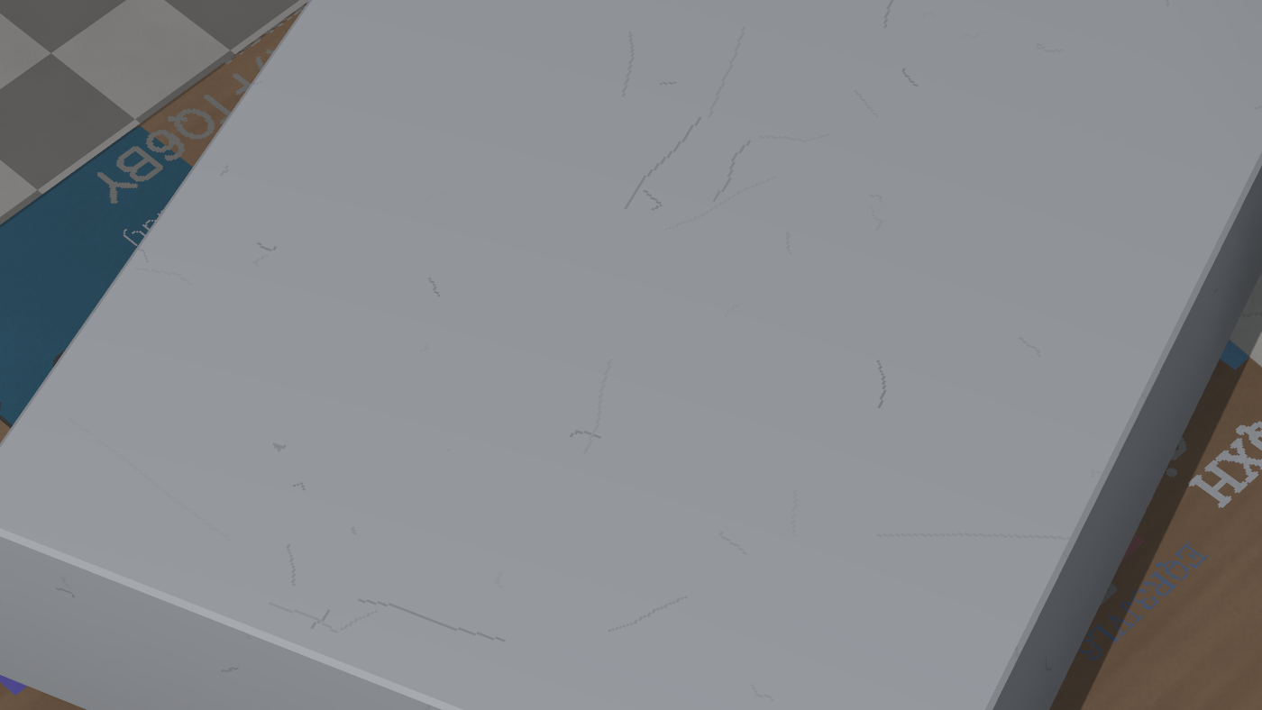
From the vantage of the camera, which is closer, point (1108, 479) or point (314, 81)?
point (1108, 479)

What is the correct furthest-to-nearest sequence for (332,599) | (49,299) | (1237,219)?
(49,299) → (1237,219) → (332,599)

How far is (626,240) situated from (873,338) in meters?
0.041

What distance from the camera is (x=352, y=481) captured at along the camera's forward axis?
61.1 cm

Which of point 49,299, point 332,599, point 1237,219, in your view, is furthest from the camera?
point 49,299

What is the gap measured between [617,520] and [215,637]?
0.060 m

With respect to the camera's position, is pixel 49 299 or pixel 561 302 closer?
pixel 561 302

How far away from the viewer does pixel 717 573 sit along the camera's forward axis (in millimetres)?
601

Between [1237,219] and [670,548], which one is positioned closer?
[670,548]

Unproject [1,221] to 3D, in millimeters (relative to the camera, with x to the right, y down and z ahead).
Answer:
(-261, -55, 1748)

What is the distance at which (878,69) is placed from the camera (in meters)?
0.659

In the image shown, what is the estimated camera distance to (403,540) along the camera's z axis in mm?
605

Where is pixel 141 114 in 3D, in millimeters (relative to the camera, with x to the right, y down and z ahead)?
(-207, -102, 1783)

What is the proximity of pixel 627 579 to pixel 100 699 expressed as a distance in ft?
0.286

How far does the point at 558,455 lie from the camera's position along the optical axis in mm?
614

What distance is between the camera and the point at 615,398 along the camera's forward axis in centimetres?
62.0

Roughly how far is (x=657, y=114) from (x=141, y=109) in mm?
1152

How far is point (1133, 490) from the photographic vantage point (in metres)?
0.638

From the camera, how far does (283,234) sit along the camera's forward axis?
2.100 ft

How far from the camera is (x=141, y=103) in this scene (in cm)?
178.7

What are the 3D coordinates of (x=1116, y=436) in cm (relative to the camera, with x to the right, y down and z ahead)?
(7.1, 1.2, 61.5)

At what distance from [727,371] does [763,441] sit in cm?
1.4

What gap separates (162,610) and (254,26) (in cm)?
122.8
